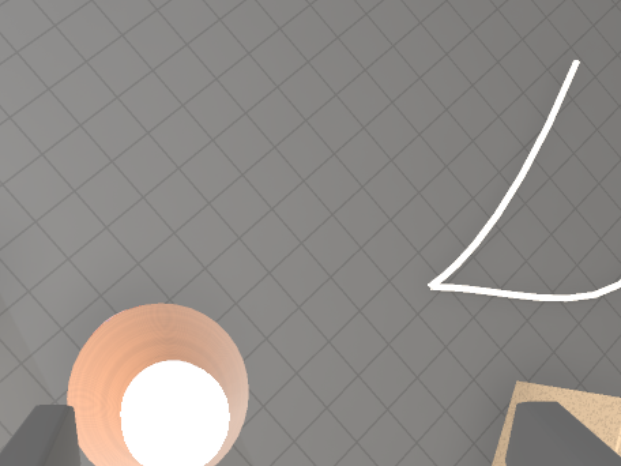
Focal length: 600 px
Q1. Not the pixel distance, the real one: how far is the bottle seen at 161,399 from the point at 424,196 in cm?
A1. 26.8

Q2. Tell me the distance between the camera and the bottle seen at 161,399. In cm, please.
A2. 16.1

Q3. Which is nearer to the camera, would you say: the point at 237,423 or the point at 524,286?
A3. point at 237,423

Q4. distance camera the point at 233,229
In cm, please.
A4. 35.0

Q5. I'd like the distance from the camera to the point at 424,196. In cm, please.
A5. 39.4

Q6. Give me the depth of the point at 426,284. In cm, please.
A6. 38.7

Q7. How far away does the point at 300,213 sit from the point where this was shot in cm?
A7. 36.6

